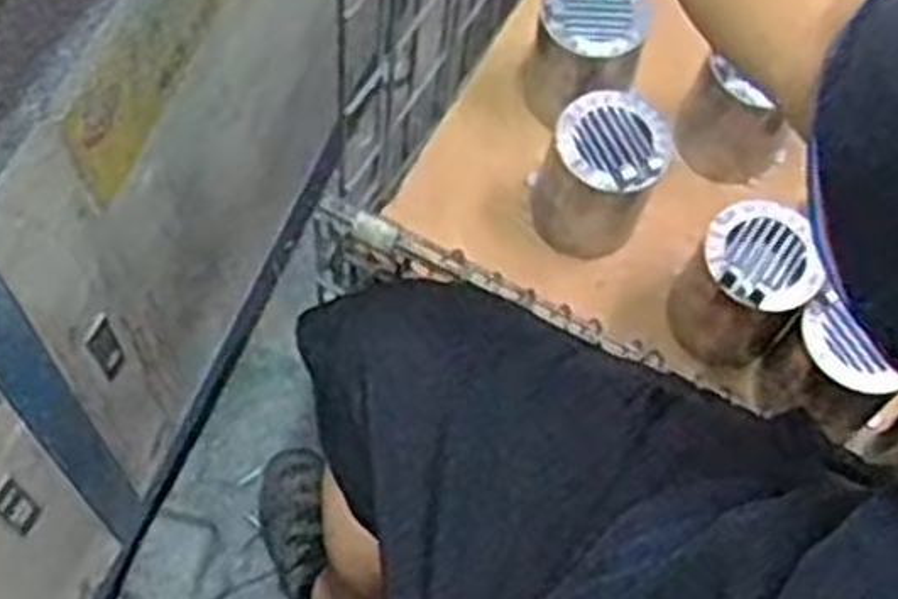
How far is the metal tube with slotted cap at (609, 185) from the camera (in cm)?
92.6
